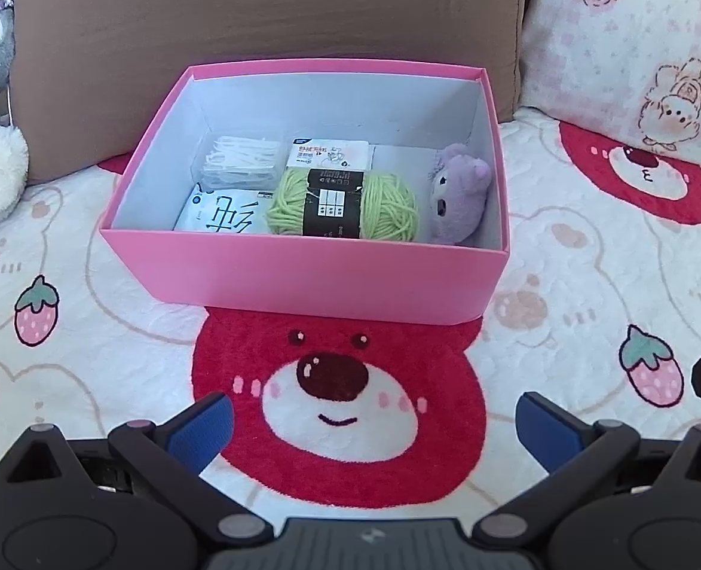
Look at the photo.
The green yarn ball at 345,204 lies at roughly 32.9 centimetres from the camera.
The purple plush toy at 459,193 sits 33.2 centimetres from the camera.
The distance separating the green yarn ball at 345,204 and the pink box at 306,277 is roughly 6.4 centimetres.
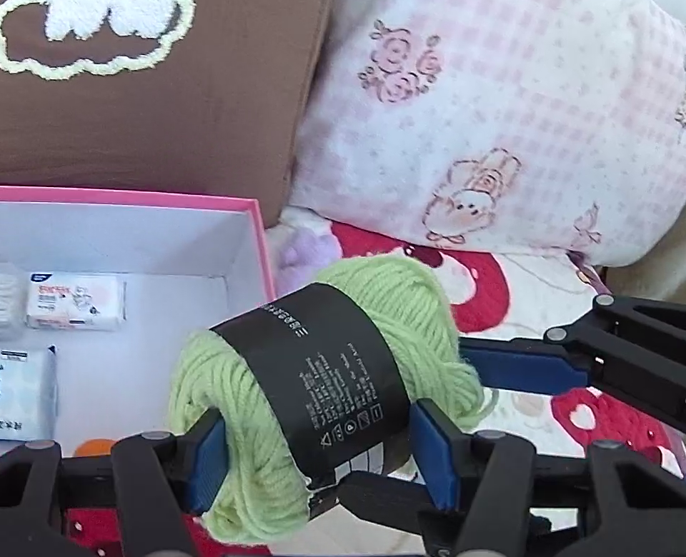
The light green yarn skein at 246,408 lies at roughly 13.7 centimetres from the camera.
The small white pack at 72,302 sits 39.4 centimetres from the camera.
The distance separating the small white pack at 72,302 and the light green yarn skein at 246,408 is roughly 32.2 centimetres.
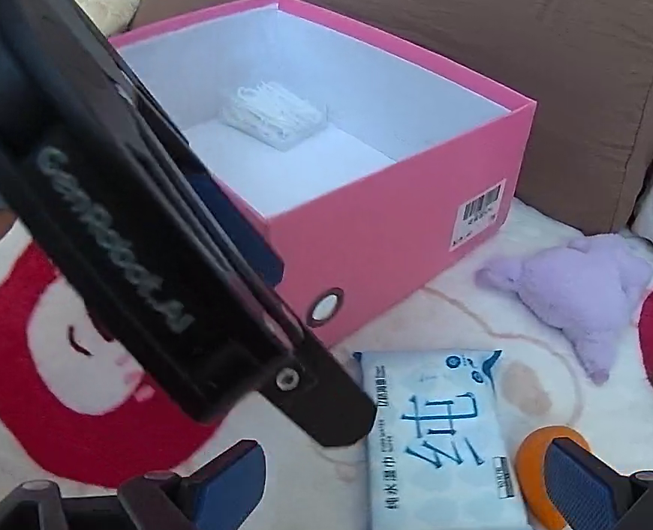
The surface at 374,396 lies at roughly 28.5 centimetres from the camera.
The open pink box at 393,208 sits 28.5 centimetres from the camera.
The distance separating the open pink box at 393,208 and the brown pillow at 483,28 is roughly 19.6 centimetres.
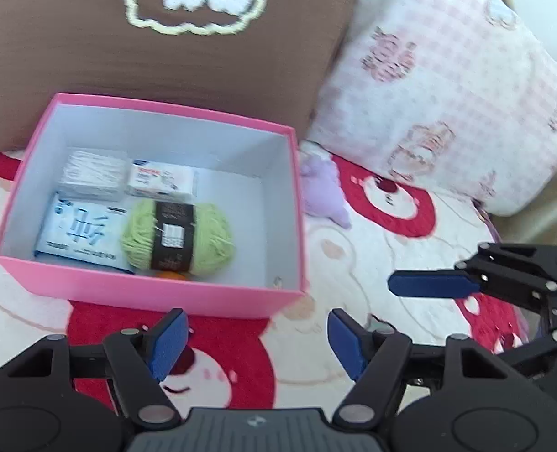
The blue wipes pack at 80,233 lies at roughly 33.3 centimetres from the camera.
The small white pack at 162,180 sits 39.9 centimetres from the camera.
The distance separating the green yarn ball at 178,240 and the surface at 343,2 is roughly 34.1 centimetres.
